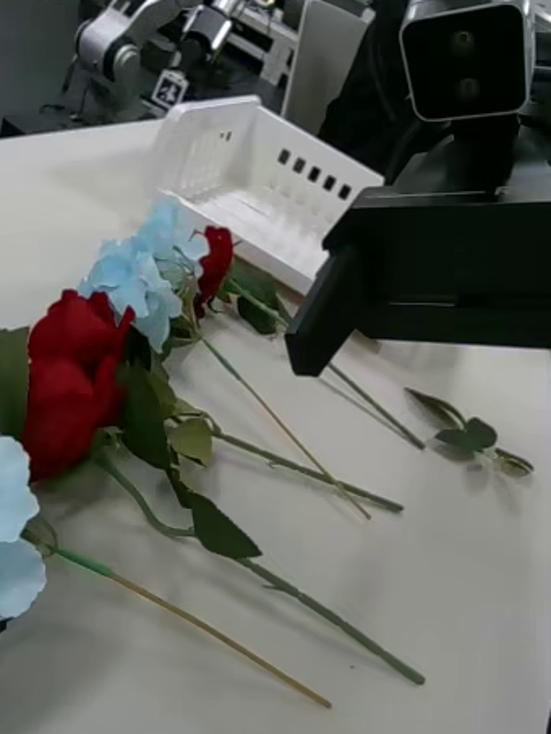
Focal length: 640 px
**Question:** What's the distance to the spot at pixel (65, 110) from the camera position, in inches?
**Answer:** Roughly 104.4 in

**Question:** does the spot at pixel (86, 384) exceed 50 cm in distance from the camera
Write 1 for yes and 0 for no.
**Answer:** 0

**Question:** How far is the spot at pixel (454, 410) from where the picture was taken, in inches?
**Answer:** Roughly 26.6 in

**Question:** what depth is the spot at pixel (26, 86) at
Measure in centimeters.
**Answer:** Roughly 312.7 cm

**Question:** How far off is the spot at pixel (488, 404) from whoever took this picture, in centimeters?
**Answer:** Roughly 74.6 cm

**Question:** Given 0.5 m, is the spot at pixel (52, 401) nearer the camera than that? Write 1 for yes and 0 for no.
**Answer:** 1

